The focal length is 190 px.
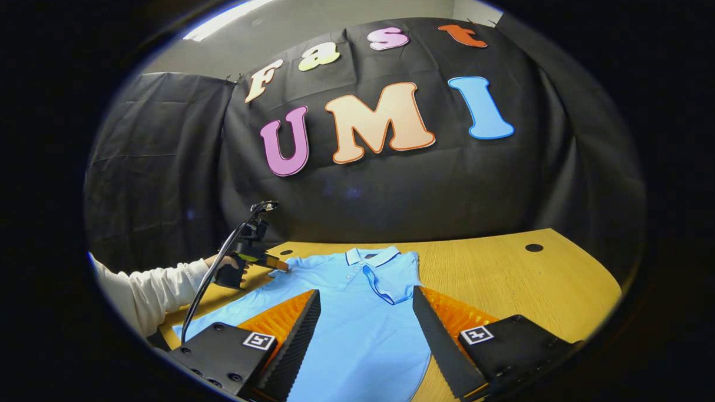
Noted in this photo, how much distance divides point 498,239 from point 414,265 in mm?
317

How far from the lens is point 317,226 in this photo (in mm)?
760

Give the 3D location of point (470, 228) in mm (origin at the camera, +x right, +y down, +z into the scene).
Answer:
(387, 103, 556)

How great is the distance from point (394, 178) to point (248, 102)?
959mm

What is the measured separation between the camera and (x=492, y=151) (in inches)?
19.20

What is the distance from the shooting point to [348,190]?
68.6 centimetres

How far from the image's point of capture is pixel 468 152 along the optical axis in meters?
0.522

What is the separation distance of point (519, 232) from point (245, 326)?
0.731 meters

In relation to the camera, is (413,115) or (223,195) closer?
(413,115)

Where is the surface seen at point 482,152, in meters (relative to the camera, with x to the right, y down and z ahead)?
(0.407, -0.187, 0.502)

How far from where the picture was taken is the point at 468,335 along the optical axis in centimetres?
5.6

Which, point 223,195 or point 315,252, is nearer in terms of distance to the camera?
point 315,252

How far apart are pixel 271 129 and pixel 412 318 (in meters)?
0.934

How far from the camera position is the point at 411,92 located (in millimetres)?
560

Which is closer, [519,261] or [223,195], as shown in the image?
[519,261]

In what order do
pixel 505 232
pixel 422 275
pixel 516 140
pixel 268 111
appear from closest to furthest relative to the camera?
pixel 422 275
pixel 516 140
pixel 505 232
pixel 268 111

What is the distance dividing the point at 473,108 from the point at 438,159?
0.268m

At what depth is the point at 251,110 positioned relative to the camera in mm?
800

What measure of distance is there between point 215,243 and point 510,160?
4.766ft

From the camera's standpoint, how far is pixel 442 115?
538 millimetres

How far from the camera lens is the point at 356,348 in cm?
19.9

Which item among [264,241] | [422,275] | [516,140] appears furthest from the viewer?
[264,241]

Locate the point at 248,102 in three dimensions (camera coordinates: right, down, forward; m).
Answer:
(-0.634, -0.655, 0.807)
